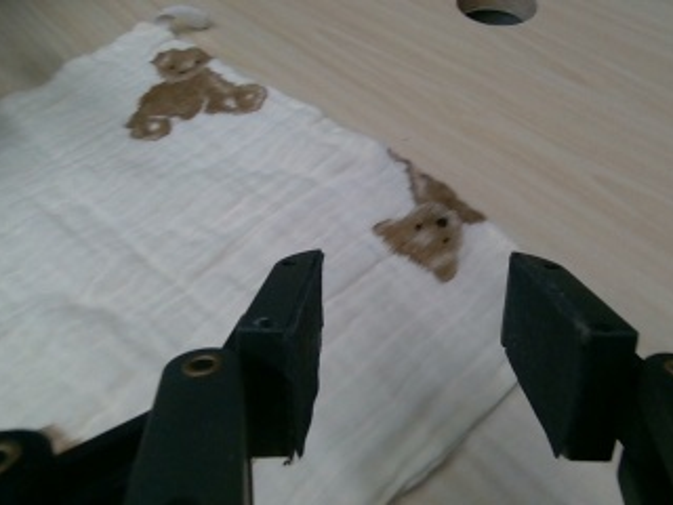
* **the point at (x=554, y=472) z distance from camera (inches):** 5
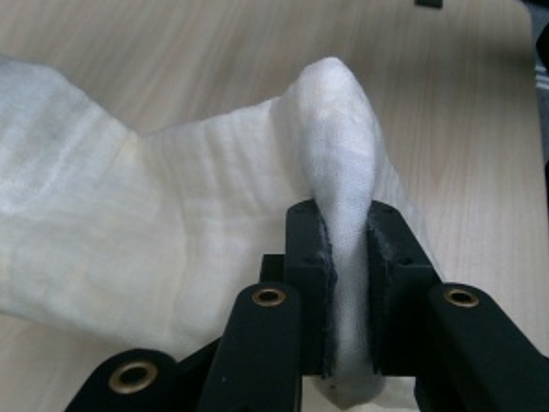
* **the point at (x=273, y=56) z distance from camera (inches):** 11
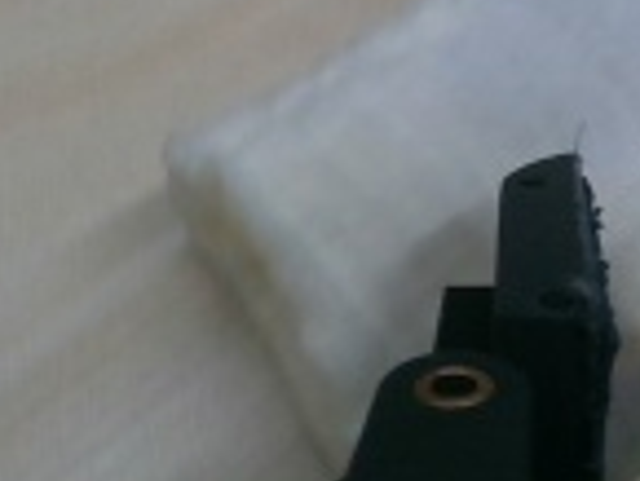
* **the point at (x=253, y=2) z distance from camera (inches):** 6
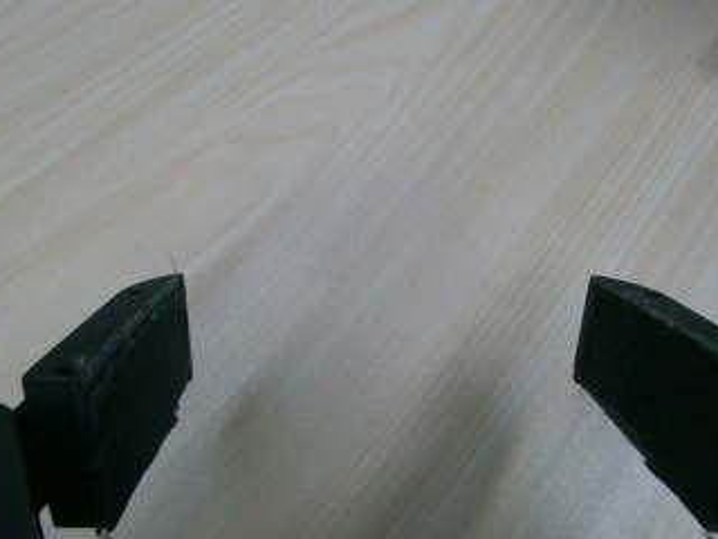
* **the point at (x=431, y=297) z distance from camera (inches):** 5
